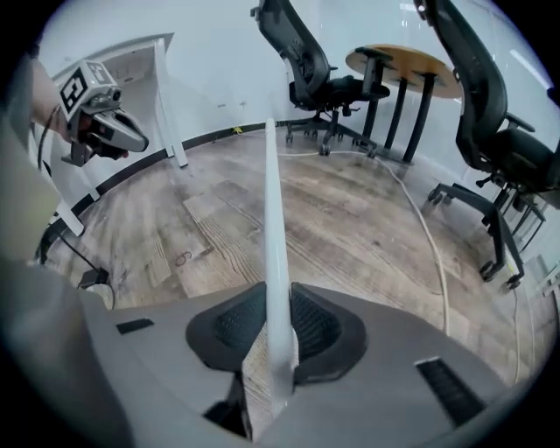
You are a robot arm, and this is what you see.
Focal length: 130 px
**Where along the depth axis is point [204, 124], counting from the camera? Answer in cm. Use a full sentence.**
Measured from the camera, point [204, 124] is 96 cm away.

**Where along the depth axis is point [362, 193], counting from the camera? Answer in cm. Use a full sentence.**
Measured from the camera, point [362, 193] is 41 cm away.

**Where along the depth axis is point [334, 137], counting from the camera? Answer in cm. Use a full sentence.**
Measured from the camera, point [334, 137] is 111 cm away.

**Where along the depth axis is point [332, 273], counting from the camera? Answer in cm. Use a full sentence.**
Measured from the camera, point [332, 273] is 22 cm away.

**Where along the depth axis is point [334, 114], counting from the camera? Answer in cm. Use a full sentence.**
Measured from the camera, point [334, 114] is 74 cm away.

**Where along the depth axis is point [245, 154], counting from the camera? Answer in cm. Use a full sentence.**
Measured from the camera, point [245, 154] is 69 cm away.

